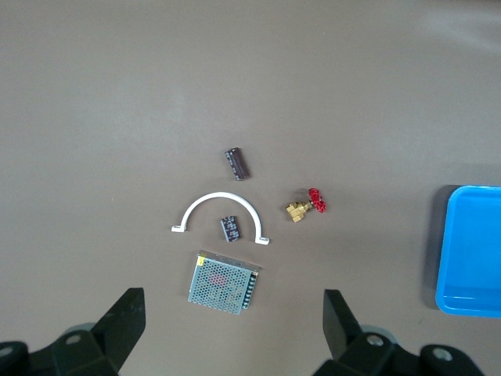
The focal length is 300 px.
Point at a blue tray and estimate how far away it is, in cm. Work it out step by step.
Position in the image: (468, 286)
Edges: (468, 186), (468, 315)
Size in the image = 315 - 186 = 129 px
Physical size: about 26.3 cm
Distance = focal length * physical size / size in the image = 300 * 26.3 / 129 = 61.2 cm
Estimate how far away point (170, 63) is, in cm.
60.3
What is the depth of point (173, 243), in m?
0.645
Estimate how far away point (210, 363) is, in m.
0.673
